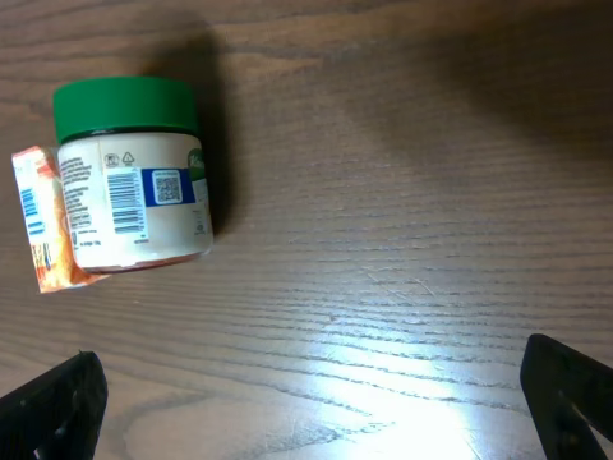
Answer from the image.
Estimate the camera's range to pixel (50, 38).
around 0.262 m
Is it pixel (47, 118) or pixel (134, 243) that's closer to the camera?
pixel (134, 243)
How far does the camera sit from pixel (584, 123)?
around 0.168 m
Estimate, in the real 3D scene, the distance from pixel (134, 243) to pixel (47, 118).
around 0.155 m
Camera-wise, pixel (539, 371) or pixel (515, 267), which is closer?
pixel (539, 371)
In the actual world, pixel (515, 267) is how far from pixel (50, 38)?
around 0.303 m
Would you say pixel (612, 237) lies more than 0.22 m from where the camera is?
no
